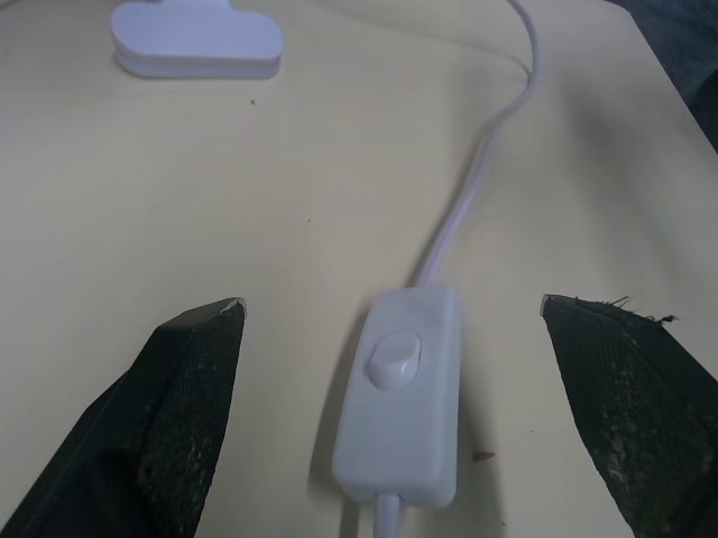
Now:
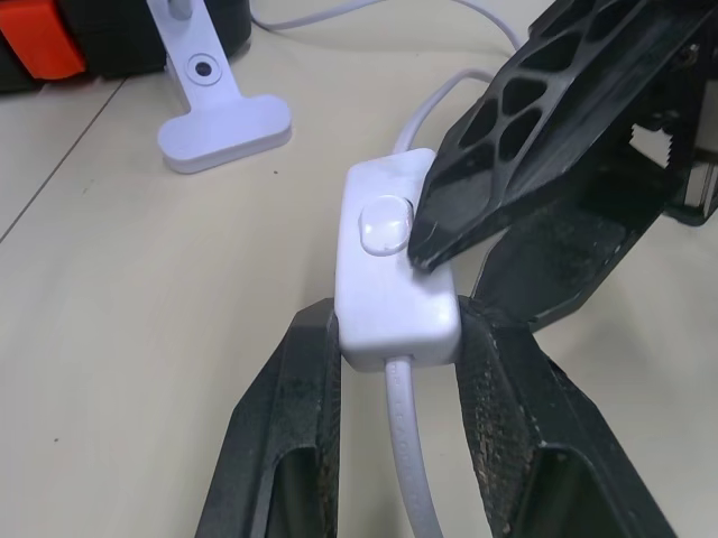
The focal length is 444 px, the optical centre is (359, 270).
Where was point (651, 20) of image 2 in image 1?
moved
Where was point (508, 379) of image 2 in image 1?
on the gripper
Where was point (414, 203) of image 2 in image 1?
moved
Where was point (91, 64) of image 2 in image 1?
out of view
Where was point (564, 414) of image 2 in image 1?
on the gripper
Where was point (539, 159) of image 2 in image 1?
moved
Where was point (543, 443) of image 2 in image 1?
on the gripper
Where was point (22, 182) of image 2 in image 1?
out of view
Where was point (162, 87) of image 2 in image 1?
out of view
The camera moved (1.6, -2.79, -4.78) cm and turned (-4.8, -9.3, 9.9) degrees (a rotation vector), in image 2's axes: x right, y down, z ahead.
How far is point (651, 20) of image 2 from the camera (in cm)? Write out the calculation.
Match in image 1: it moved, so can't triangulate
Depth ≈ 8.1 cm
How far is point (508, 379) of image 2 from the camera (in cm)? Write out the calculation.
Match in image 1: it moves with the camera, so can't triangulate
Depth ≈ 6.5 cm
